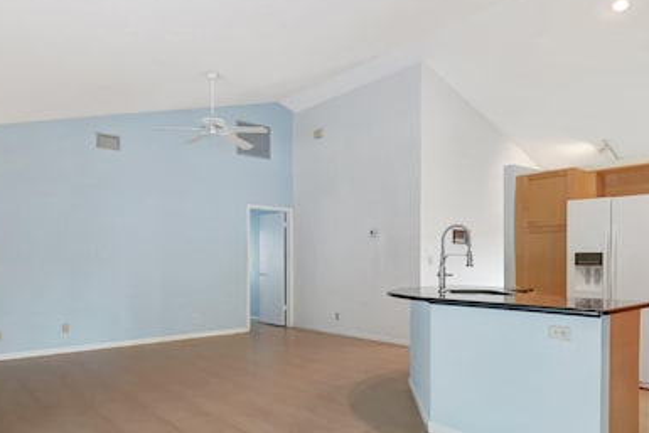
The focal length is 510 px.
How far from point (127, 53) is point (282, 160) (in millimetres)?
4285

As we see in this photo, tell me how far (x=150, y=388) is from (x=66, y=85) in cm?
280

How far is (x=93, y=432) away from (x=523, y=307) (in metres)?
2.87

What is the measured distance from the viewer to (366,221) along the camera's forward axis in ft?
23.3

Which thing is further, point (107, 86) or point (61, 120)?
point (61, 120)

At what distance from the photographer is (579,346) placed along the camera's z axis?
2.56m

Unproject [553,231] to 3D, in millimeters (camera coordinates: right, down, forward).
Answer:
(2447, 176, 5400)

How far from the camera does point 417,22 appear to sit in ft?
16.2

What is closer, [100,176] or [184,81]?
[184,81]

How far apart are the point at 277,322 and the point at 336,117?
346cm

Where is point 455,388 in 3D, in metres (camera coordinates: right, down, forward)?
(0.83, 1.08, 3.10)

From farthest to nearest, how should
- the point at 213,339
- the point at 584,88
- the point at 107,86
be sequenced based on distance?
the point at 213,339, the point at 584,88, the point at 107,86

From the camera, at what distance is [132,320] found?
652cm

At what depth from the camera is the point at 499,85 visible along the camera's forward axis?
6.47m

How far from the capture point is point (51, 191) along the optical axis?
19.9 ft

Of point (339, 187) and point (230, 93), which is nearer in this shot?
point (230, 93)

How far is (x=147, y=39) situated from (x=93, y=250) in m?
3.39

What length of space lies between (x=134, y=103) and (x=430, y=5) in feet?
11.4

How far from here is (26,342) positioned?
18.9ft

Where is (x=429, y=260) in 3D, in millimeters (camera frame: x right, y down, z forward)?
(1327, 572, 6402)

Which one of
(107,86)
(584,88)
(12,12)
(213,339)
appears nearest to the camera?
(12,12)

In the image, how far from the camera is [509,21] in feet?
17.6

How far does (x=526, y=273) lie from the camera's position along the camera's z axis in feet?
18.6
